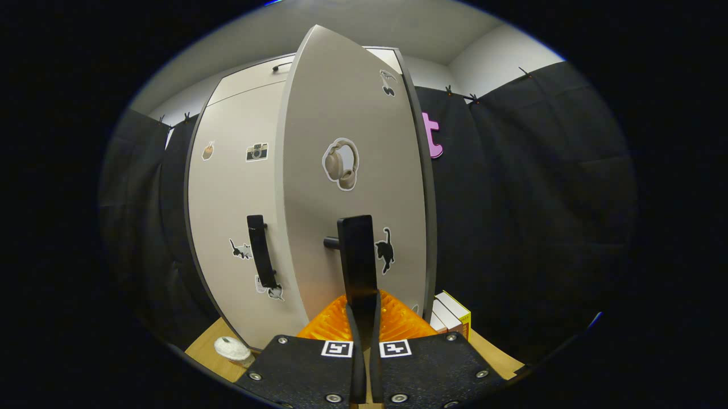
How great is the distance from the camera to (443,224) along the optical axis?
0.814m

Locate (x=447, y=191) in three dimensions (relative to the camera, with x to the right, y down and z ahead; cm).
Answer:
(40.2, -9.9, 82.0)

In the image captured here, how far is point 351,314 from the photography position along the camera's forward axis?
0.097 m

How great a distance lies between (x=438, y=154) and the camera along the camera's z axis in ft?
2.674

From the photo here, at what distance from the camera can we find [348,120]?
0.144 metres

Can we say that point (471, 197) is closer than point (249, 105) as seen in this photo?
No

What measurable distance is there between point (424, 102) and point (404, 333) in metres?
1.100

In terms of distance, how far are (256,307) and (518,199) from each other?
1064mm

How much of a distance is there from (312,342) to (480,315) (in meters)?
1.239

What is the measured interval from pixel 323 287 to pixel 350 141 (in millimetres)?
135

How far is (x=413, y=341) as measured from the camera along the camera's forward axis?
0.060m

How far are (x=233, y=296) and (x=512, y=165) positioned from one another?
3.813 feet

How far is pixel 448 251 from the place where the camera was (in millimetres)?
818

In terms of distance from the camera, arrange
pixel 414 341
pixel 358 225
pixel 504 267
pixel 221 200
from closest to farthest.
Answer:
pixel 414 341, pixel 358 225, pixel 221 200, pixel 504 267

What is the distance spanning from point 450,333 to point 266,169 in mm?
259

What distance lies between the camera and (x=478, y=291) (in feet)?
2.754

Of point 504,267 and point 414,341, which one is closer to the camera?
point 414,341

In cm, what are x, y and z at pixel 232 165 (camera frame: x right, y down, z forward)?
(-19.3, -7.2, 20.6)

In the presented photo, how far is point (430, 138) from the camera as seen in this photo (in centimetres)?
80.9

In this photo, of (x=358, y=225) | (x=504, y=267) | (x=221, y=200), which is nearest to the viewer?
(x=358, y=225)

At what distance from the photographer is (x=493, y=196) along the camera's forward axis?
821mm

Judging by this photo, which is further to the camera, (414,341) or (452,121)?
(452,121)

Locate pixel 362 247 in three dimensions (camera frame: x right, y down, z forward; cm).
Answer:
(-0.2, 2.8, 11.4)
